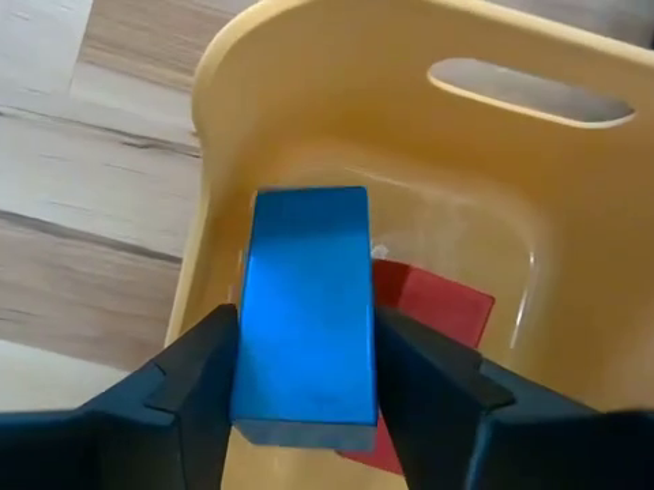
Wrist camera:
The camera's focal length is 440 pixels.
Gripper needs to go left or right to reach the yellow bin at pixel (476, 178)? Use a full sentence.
With respect to the fingers, the yellow bin is located on the right.
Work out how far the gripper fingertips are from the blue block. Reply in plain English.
Straight-line range from the fingertips to the blue block: 1.7 cm.
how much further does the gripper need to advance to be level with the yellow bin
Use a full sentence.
Ignoring sideways offset, the yellow bin is ahead of the fingertips along the gripper's pointing direction by 5.6 cm.
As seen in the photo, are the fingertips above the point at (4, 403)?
Yes.
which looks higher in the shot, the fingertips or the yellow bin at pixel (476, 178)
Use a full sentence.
In the shot, the yellow bin at pixel (476, 178) appears higher than the fingertips.
